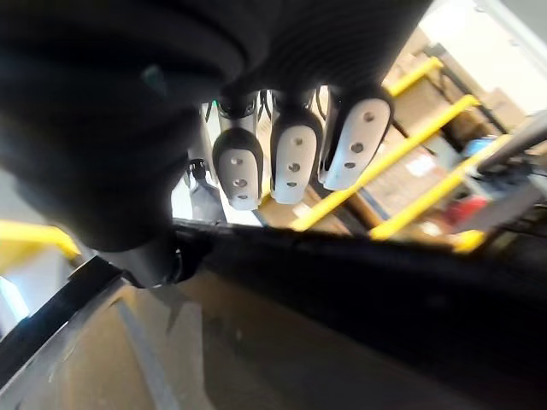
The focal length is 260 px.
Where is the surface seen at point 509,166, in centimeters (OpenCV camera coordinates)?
(98.4, -19.5, 103.1)

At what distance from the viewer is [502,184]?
105.3 centimetres

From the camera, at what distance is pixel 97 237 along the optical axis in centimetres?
7.4

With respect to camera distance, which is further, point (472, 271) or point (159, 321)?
point (159, 321)

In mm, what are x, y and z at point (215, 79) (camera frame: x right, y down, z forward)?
(-11, -29, 55)

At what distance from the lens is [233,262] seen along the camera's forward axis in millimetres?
97

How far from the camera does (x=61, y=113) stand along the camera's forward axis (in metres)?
0.04

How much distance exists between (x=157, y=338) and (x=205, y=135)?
10.2cm

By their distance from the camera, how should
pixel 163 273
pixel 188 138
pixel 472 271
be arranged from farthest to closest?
pixel 163 273, pixel 188 138, pixel 472 271

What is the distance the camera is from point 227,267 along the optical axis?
0.327ft

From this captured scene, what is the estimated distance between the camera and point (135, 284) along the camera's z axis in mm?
101

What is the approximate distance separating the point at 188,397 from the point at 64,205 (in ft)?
0.26

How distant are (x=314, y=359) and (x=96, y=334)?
16.8 cm

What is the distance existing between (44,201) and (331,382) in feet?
0.26

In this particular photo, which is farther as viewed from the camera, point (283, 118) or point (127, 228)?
point (283, 118)

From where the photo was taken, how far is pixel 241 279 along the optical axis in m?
0.09

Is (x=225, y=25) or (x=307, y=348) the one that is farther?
(x=307, y=348)

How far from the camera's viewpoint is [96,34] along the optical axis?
4.1 cm

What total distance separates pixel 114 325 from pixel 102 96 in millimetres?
163

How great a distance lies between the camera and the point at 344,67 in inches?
2.21

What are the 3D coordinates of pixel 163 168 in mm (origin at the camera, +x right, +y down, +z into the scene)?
(-26, -12, 65)

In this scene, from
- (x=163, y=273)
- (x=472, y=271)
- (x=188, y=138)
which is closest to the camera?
(x=472, y=271)
